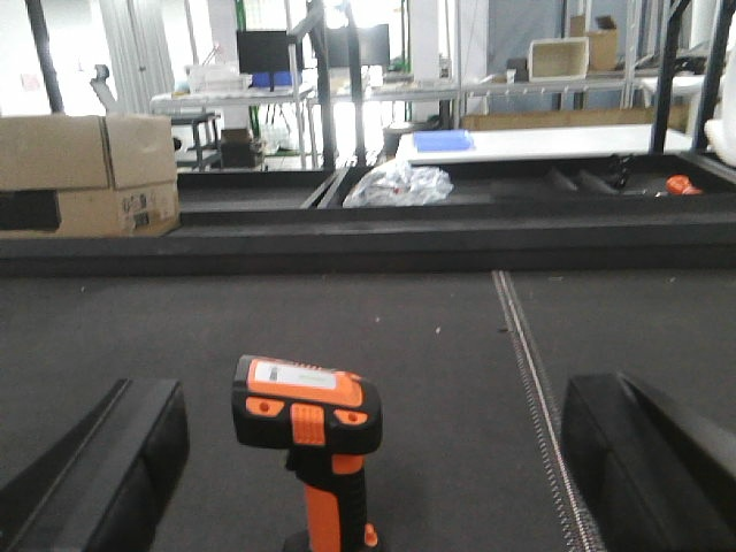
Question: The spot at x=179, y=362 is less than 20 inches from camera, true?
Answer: no

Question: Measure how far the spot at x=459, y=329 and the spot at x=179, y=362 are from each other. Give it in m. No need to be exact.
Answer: 0.38 meters

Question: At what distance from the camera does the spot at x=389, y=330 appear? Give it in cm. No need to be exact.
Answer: 81 centimeters

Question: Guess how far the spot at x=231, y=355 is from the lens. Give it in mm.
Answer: 771 millimeters

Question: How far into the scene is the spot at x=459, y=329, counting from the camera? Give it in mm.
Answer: 801 millimeters

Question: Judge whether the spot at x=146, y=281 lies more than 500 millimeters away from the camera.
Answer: yes

